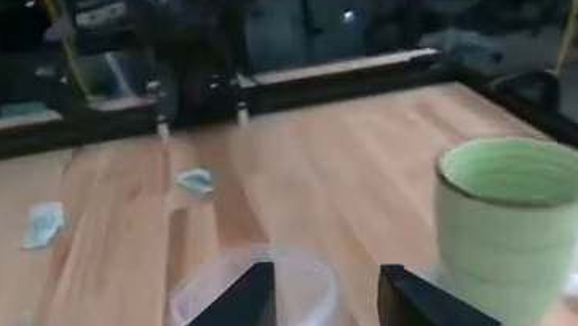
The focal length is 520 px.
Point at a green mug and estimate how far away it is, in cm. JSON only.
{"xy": [522, 210], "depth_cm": 25.8}
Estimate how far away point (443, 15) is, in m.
3.29
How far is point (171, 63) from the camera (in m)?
0.67
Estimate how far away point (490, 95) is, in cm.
66.7
